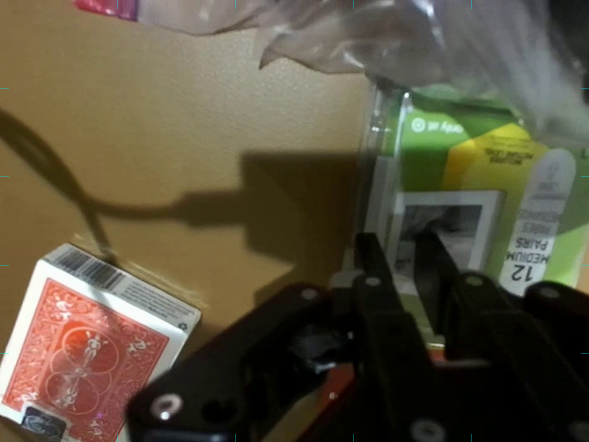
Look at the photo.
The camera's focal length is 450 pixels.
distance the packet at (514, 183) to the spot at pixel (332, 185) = 69 mm.
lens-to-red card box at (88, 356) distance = 201 mm.
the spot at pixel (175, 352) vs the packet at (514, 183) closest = The packet at (514, 183).
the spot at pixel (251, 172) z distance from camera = 188 mm.
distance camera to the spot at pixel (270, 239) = 198 mm.
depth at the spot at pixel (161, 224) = 203 mm.
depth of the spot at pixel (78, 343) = 199 mm.
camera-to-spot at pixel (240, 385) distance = 90 mm.
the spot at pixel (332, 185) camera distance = 186 mm.
